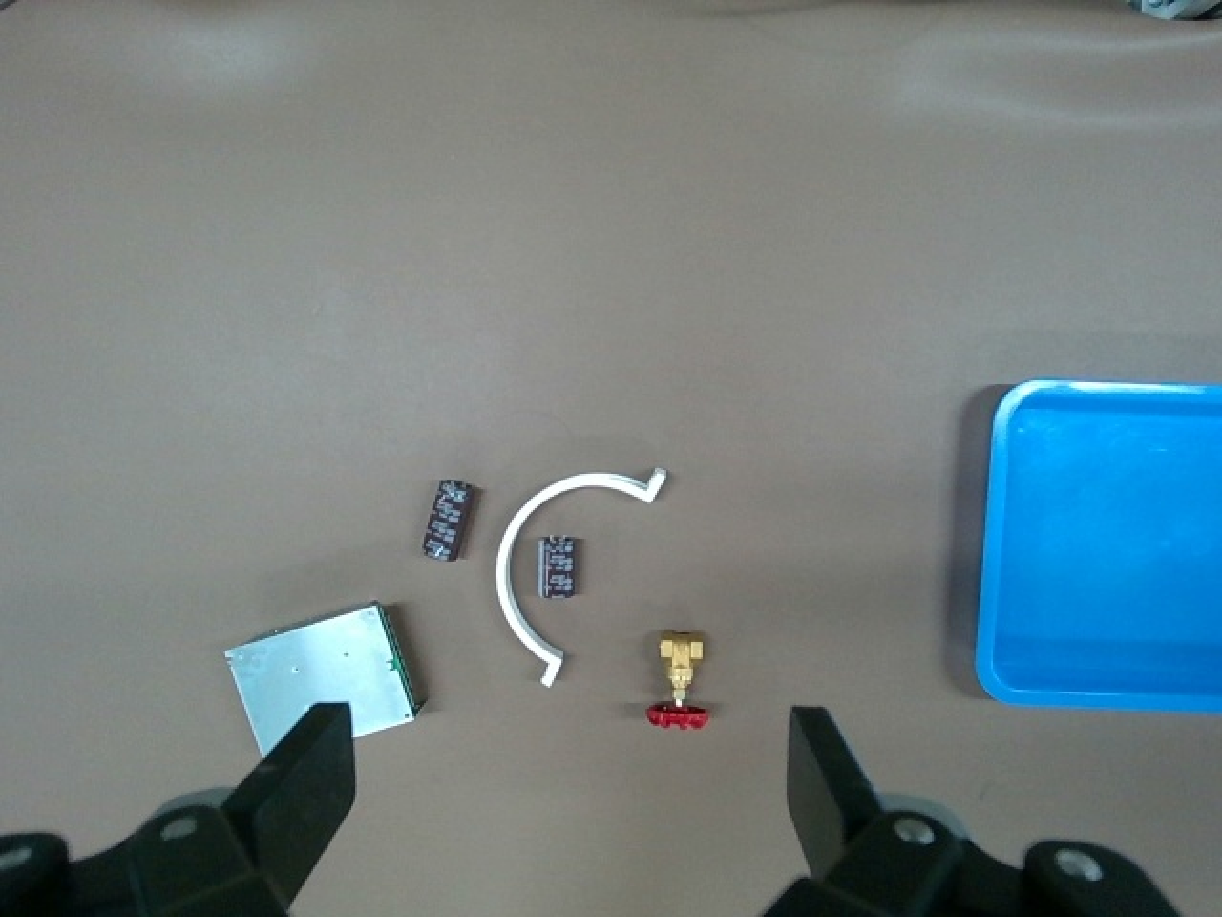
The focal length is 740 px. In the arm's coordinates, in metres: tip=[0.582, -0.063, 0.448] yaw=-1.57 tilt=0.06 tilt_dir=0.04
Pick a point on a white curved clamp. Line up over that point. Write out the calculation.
White curved clamp: pixel (617, 482)
Going straight down, the gripper lands at: (607, 525)
Gap right in the picture ≈ 0.009 m
Gap up in the picture ≈ 0.037 m
Picture right, in the arm's axes = (cos(yaw), sin(yaw)) = (cos(-1.57), sin(-1.57)) = (0.001, -1.000)
Picture up, in the arm's axes = (-sin(yaw), cos(yaw)) = (1.000, 0.001)
Move = gap right × picture right + gap up × picture up = 0.009 × (0.001, -1.000) + 0.037 × (1.000, 0.001) = (0.037, -0.009) m
New position = tip + move = (0.582, -0.063) + (0.037, -0.009) = (0.619, -0.072) m
Distance to move = √(0.037² + (-0.009)²) = 0.038 m
Already lined up (within 0.02 m)? 0.038 ≥ 0.02, so no
